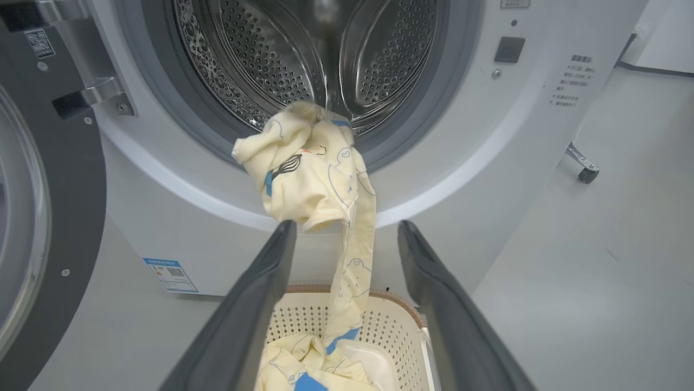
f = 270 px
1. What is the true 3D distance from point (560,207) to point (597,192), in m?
0.193
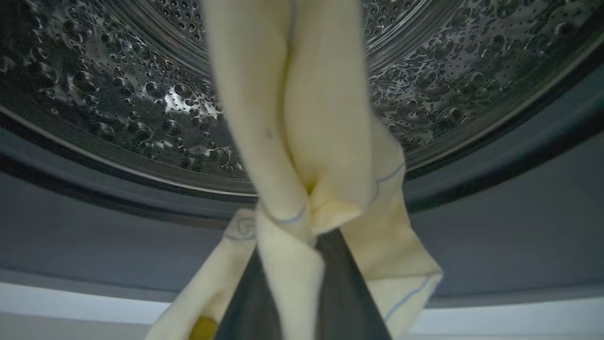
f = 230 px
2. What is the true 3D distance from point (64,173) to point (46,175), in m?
0.009
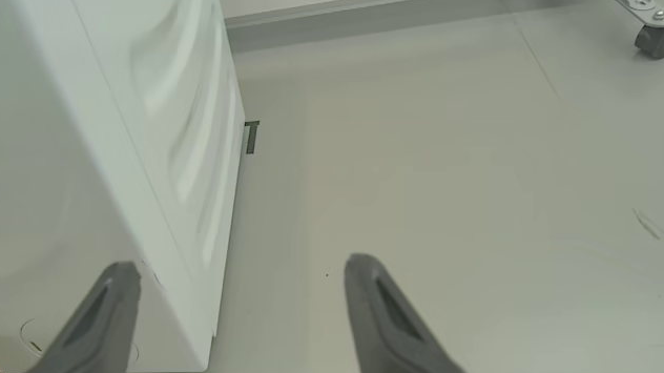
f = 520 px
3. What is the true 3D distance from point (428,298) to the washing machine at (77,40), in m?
0.417
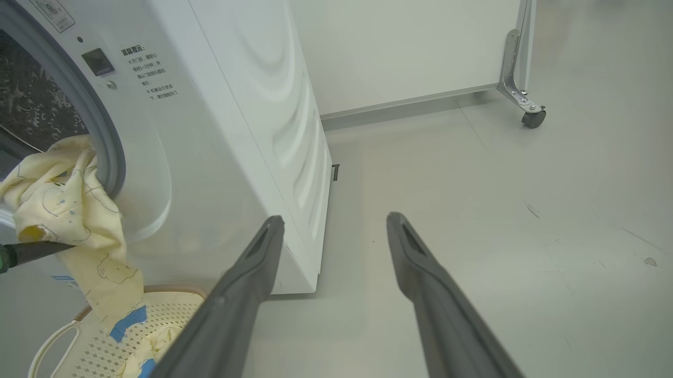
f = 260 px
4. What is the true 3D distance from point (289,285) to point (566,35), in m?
1.532
